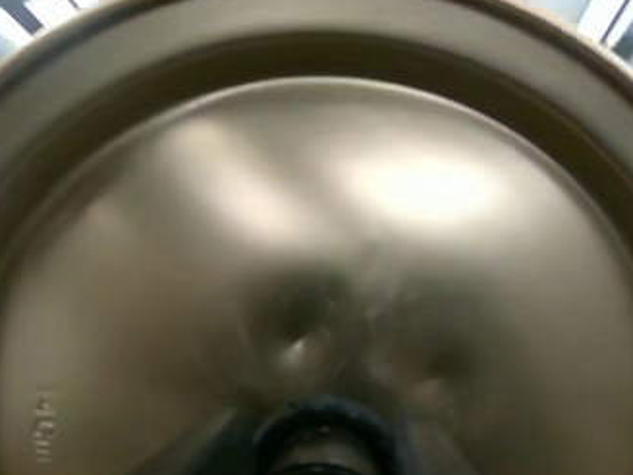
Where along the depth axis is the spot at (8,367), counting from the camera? 0.158 m
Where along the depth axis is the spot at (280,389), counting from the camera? 0.150 m
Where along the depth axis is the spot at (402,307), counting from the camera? 0.150 m
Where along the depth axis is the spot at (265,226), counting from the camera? 0.152 m
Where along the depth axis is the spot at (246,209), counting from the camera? 0.153 m
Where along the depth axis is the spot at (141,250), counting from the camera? 0.155 m
